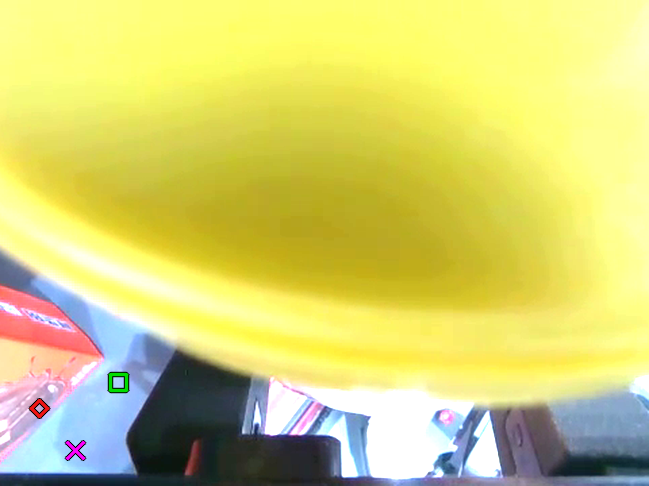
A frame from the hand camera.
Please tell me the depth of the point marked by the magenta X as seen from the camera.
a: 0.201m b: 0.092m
a
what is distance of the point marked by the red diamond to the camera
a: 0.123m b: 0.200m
b
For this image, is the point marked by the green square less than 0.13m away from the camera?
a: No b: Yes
a
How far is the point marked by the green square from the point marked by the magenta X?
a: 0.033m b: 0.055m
a
